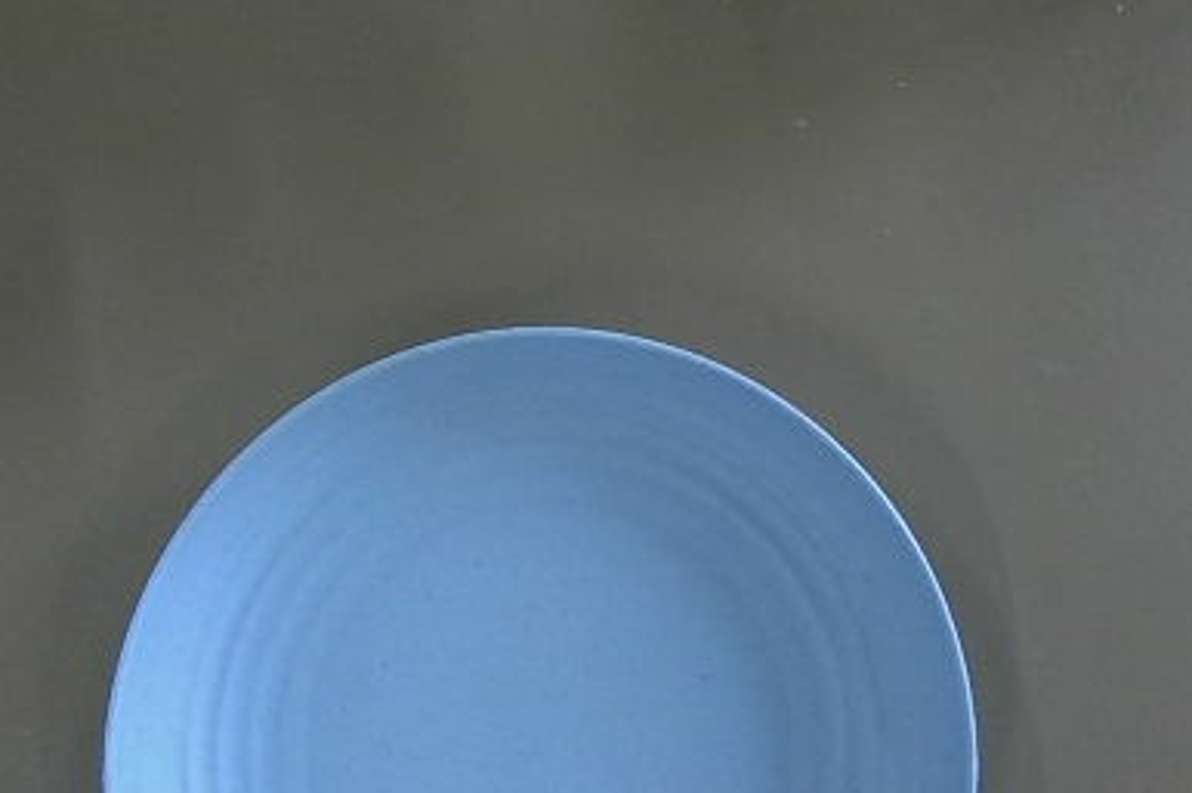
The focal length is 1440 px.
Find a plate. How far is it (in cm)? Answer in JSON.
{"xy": [538, 739], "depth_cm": 39.4}
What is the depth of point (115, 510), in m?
0.401
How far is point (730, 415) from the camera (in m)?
0.390
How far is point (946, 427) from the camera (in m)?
0.408
